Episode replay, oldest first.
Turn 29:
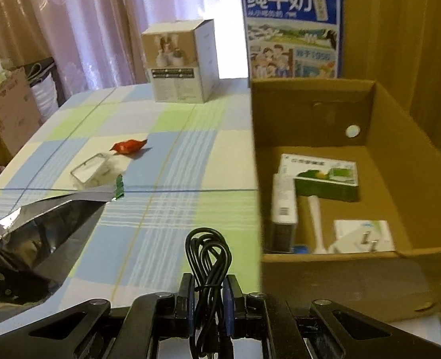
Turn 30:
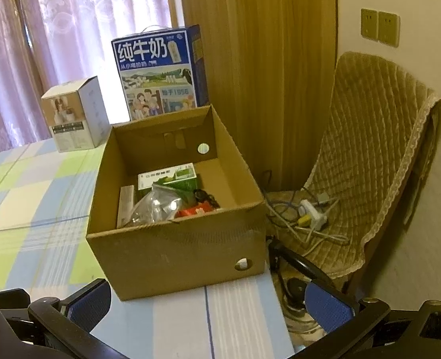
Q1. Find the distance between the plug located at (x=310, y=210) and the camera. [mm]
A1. Roughly 924 mm.

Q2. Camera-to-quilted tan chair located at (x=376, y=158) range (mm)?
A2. Around 709 mm.

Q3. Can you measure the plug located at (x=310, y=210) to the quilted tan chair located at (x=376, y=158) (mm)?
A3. Just about 292 mm.

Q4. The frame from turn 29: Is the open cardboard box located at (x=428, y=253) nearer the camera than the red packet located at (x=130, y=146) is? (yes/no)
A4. Yes.

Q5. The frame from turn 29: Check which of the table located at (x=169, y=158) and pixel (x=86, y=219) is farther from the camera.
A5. It would be the table located at (x=169, y=158).

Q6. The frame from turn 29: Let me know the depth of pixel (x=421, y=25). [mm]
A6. Somewhere near 607 mm.

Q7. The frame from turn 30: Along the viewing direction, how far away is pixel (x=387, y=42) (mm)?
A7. 653 mm from the camera.

